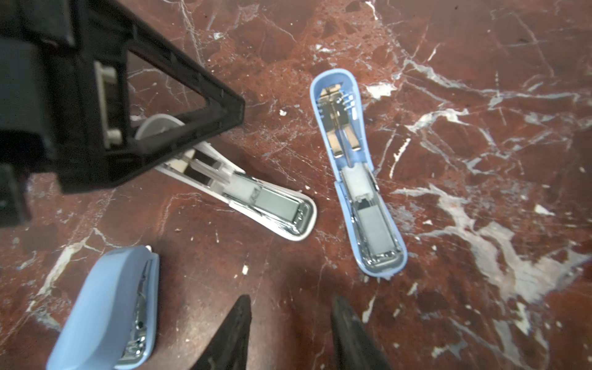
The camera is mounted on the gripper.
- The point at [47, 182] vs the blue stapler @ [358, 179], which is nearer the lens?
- the blue stapler @ [358, 179]
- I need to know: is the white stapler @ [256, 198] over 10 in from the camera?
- no
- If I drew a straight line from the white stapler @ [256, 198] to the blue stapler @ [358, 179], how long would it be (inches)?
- 2.6 in
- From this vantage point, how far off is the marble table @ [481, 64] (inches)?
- 6.2 in
